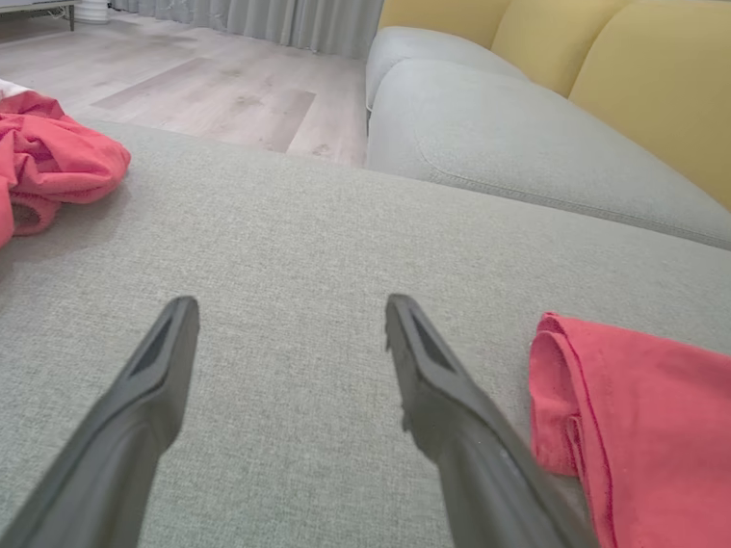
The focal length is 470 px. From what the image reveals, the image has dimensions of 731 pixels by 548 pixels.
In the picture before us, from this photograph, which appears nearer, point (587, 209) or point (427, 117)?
point (587, 209)

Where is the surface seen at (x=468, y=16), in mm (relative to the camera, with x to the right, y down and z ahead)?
(561, -1421, 2678)

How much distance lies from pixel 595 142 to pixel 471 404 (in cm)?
101.3

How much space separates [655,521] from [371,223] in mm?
254

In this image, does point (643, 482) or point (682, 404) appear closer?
point (643, 482)

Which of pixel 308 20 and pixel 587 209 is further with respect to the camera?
pixel 308 20

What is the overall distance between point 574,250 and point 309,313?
0.26m

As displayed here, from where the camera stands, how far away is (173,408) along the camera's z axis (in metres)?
0.08

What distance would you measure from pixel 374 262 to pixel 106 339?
183 mm

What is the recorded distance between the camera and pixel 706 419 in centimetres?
24.9

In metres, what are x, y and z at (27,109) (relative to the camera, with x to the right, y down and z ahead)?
(-0.278, -0.137, 0.346)

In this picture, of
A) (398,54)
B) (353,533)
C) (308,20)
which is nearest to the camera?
(353,533)

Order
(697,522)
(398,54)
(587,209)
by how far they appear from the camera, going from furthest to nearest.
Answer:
1. (398,54)
2. (587,209)
3. (697,522)

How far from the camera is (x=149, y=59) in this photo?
2276 millimetres

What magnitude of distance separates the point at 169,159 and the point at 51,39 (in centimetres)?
255.8

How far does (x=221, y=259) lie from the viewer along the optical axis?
0.976ft

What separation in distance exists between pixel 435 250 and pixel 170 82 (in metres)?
2.06

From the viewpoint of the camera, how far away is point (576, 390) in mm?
238

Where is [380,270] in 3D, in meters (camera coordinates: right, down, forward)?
(0.010, -0.003, 0.331)

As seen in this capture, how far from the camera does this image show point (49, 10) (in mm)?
2592

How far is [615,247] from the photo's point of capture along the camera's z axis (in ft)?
1.52

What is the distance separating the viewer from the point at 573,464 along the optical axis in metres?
0.23

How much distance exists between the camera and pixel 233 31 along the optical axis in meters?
3.50
